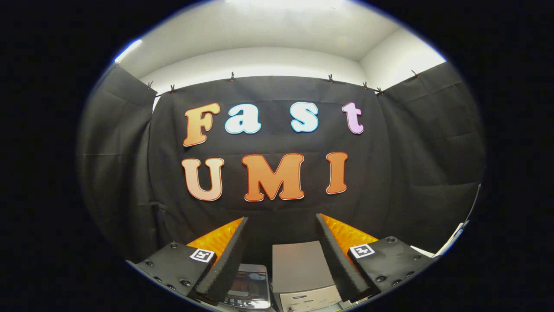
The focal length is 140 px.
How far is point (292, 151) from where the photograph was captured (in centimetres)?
90.5

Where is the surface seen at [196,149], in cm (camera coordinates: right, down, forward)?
(-58.7, -9.6, 86.1)

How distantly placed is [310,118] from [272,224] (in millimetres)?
879

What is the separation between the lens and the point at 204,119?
899mm

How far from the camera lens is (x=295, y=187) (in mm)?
885

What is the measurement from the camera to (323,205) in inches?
35.48

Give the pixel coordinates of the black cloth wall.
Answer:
[410,173]

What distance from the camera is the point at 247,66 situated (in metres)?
1.064

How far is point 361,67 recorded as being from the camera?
4.094 feet

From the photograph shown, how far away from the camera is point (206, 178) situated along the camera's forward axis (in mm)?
845

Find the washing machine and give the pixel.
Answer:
[303, 277]

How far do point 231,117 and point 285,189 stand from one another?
677 millimetres

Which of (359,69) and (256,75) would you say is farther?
(359,69)

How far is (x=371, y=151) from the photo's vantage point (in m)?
0.984

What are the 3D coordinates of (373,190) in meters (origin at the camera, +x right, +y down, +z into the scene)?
(0.744, 0.262, 0.951)

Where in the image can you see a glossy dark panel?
[251,281]

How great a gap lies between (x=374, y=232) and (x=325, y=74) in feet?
5.951

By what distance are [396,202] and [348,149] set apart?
0.746 metres

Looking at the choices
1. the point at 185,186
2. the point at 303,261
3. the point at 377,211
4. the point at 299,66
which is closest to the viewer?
the point at 303,261
